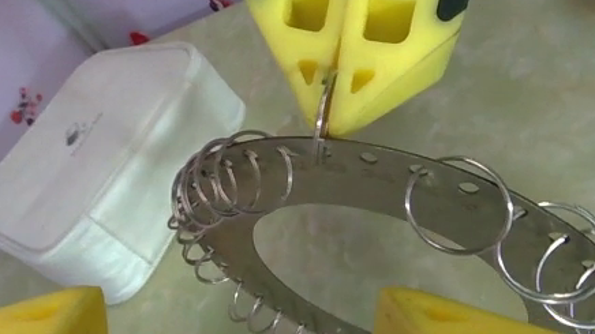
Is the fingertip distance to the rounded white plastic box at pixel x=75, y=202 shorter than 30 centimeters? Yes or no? No
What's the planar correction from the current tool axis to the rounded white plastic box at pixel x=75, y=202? 14.2 centimeters to the left / 22.0 centimeters down
